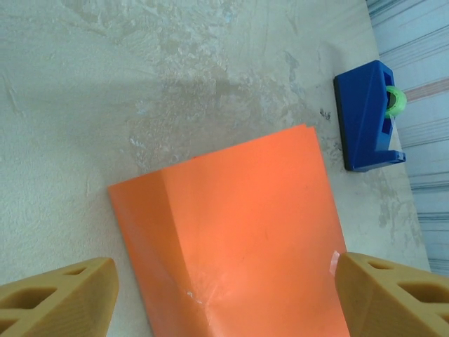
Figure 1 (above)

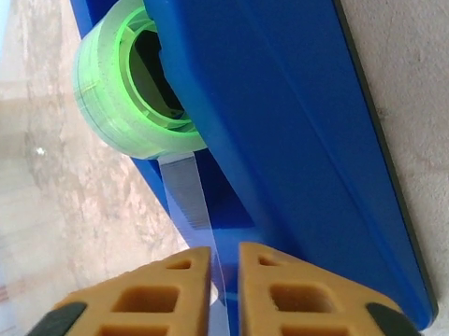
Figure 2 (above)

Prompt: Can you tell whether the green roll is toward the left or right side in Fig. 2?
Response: left

